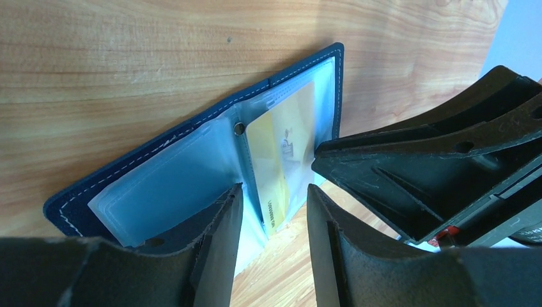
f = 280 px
Now find how far point (252, 77) is from point (526, 87). (in centimeters) Roughly is fine. Leave out the unit.
15

How far is point (133, 43) located from point (169, 136) (centimeters)? Roughly is fine. Leave out the unit.
4

Point (526, 87): how much farther than point (133, 43) (centimeters)? Roughly is fine. Leave out the unit.
5

Need depth of point (169, 136) from the camera. (in centimeters) Roughly is fine. Leave out the unit.
11

What's the distance from my viewpoint to point (252, 77) (centimeters)? Roughly is fine. Leave out the unit.
14

Along the viewing direction, how far away is point (255, 33) (centimeters)? Roughly is fine. Leave out the unit.
13

